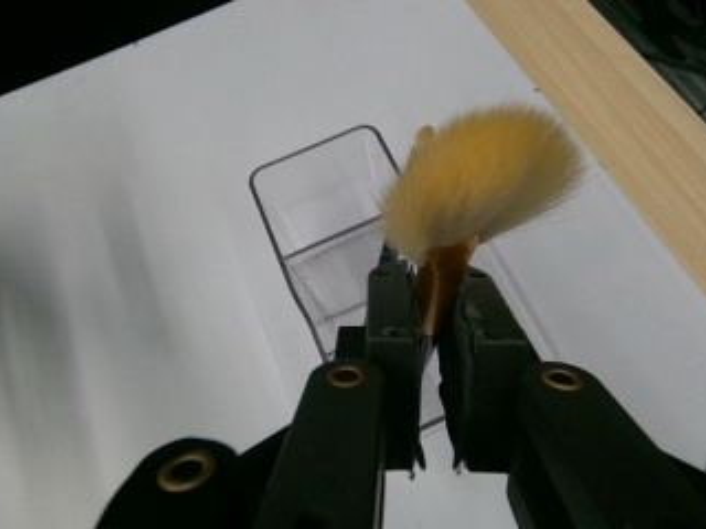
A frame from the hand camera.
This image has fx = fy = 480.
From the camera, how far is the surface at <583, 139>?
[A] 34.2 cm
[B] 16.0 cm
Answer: A
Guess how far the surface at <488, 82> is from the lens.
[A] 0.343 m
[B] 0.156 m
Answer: A
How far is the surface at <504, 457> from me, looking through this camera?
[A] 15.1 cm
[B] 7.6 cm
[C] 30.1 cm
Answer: B
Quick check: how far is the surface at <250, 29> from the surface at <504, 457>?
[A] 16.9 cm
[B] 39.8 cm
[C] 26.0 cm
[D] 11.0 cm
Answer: B
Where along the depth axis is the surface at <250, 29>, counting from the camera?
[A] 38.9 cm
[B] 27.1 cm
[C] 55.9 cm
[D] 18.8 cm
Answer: A
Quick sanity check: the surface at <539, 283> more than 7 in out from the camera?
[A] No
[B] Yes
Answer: B
